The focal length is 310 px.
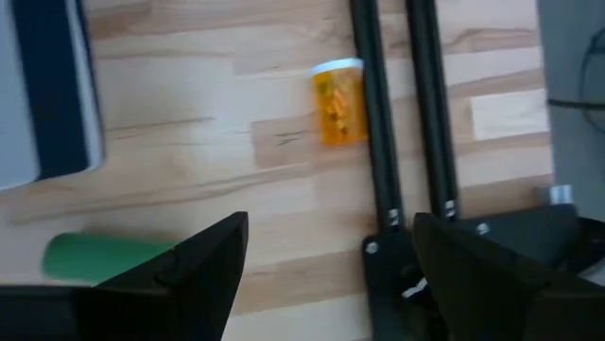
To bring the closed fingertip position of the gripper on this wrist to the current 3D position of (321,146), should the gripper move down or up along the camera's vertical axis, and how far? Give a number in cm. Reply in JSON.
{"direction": "up", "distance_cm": 4.3}

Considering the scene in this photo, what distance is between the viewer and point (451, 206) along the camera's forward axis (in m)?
0.289

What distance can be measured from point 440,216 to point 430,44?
16.4cm

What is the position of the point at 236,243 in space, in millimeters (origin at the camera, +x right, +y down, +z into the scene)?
(-20, 22, 92)

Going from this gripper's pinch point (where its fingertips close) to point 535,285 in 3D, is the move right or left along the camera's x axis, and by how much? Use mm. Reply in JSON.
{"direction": "right", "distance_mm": 34}

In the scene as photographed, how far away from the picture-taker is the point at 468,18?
30.8 centimetres

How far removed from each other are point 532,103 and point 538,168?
2.65 inches

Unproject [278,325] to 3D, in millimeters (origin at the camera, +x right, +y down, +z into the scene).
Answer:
(-22, 147, 291)

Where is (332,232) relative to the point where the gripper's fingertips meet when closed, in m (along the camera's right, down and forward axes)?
(0.019, 0.040, 0.187)

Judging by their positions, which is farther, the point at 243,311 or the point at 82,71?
the point at 243,311

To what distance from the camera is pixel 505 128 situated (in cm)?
31.2

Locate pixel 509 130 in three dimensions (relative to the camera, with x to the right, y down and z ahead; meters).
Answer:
(0.215, -0.043, 0.313)

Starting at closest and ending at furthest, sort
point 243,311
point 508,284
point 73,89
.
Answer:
point 508,284, point 73,89, point 243,311

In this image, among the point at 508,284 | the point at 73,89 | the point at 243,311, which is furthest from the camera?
the point at 243,311

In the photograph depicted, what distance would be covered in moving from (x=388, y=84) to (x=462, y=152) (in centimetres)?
10.3

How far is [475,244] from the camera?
7.7 cm

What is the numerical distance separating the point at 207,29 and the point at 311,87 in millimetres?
109

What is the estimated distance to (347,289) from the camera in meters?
0.299

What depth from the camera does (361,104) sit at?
11.14 inches

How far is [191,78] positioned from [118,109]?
7.0 centimetres

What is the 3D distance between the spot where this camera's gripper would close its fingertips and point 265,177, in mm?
185

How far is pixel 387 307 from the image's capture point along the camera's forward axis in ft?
0.903

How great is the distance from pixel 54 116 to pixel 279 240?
21.0 cm

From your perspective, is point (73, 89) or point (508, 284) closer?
point (508, 284)

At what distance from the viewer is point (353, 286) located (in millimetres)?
300

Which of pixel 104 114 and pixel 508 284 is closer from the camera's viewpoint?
pixel 508 284

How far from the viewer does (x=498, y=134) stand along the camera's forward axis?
1.021ft
